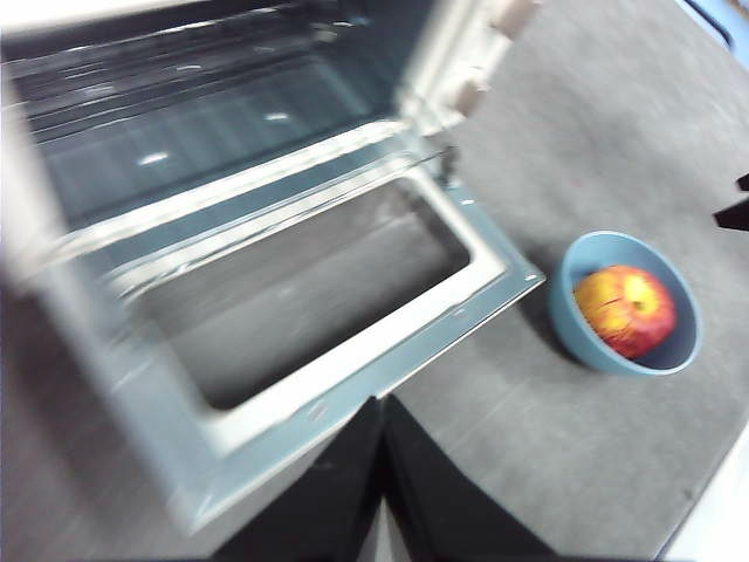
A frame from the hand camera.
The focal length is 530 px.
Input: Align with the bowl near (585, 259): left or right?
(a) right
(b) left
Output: a
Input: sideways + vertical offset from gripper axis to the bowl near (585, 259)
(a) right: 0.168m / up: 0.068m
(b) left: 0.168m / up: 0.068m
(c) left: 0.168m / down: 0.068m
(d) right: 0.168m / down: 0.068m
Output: d
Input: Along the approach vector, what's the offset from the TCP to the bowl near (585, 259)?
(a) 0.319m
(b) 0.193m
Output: a
